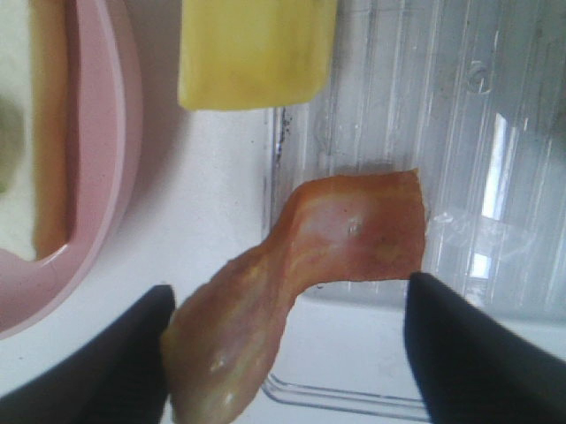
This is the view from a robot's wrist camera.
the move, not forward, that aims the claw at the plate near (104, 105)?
Adjust 6.4 cm to the left and 4.5 cm up.
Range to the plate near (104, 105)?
I'd estimate 16.3 cm.
